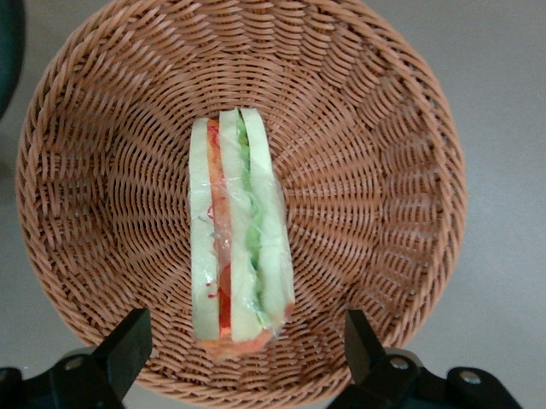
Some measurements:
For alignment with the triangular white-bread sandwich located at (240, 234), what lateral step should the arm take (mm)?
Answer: left 6
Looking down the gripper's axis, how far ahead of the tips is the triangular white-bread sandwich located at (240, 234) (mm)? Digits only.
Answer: 10
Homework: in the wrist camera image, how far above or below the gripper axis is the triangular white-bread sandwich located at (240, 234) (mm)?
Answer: up 38
